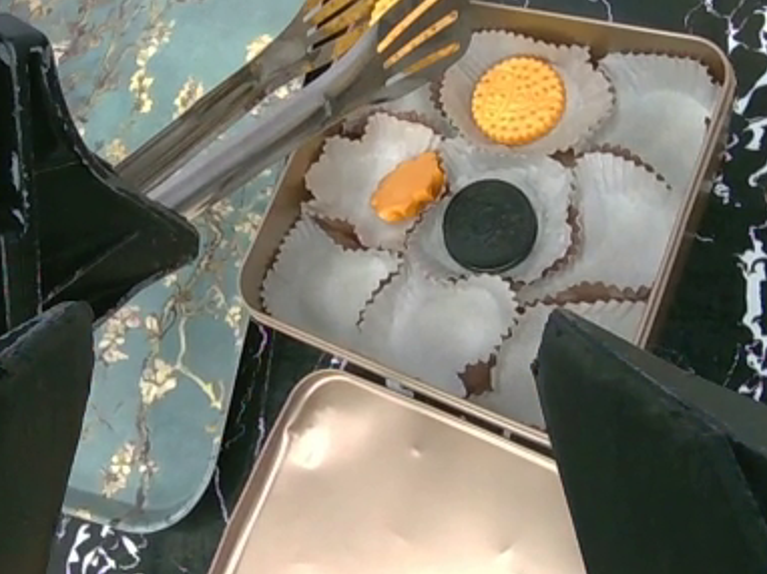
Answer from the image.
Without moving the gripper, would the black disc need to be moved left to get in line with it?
yes
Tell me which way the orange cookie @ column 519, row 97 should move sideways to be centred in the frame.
left
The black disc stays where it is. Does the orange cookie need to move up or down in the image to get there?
down
